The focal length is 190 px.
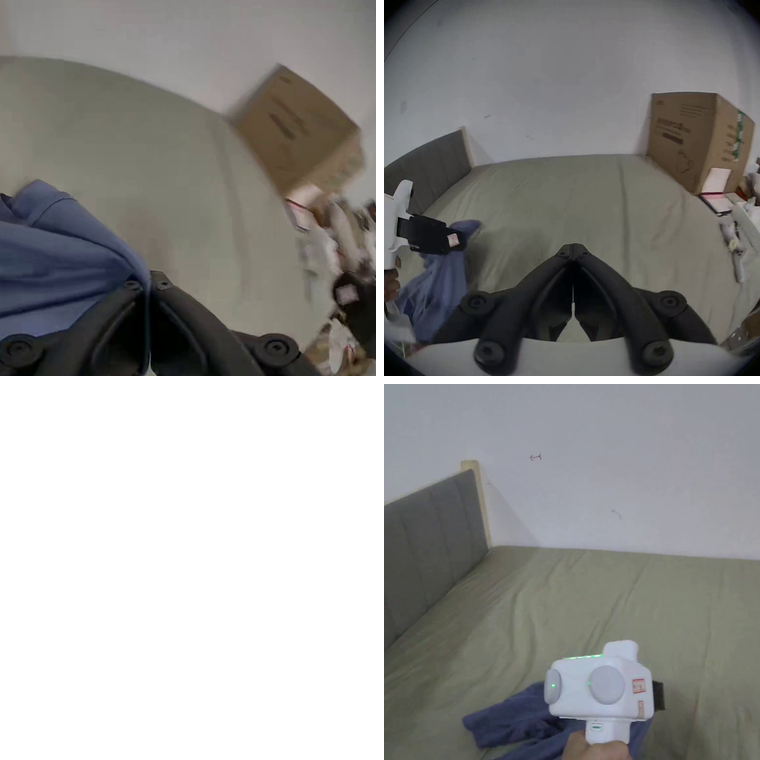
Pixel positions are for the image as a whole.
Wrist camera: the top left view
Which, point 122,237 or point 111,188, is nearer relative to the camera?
point 122,237

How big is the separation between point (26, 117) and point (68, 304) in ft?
1.343

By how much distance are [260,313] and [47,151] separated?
567 mm

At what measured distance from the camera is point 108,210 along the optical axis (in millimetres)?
292

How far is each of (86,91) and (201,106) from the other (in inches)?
25.11

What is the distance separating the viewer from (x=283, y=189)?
0.817 metres

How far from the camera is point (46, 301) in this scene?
146 mm

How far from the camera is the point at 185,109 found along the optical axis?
2.598ft

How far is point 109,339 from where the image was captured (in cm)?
4.9

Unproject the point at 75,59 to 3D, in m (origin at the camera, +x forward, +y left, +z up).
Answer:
(0.599, 0.463, 0.598)

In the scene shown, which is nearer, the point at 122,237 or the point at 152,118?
the point at 122,237

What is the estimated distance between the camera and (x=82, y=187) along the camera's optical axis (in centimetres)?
28.6

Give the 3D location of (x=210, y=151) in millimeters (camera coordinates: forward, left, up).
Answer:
(645, -81, 126)

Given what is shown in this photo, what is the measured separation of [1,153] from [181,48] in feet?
2.753

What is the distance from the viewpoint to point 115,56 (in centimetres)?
66.1

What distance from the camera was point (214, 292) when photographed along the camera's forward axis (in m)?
0.314

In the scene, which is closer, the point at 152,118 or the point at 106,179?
the point at 106,179

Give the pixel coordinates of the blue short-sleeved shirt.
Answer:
(11, 260)
